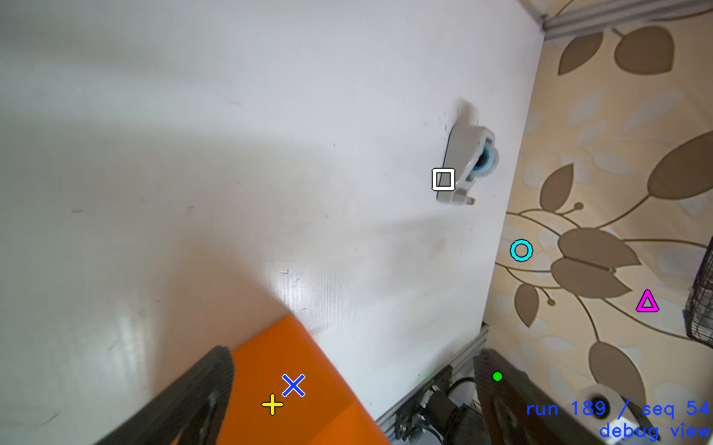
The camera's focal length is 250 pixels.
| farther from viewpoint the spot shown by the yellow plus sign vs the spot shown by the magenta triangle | the spot shown by the magenta triangle |
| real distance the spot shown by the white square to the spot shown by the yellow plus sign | 355 millimetres |
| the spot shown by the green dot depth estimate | 82 millimetres |
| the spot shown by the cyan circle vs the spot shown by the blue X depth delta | 471 millimetres |
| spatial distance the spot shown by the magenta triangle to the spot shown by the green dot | 694 millimetres |
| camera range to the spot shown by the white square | 402 millimetres |
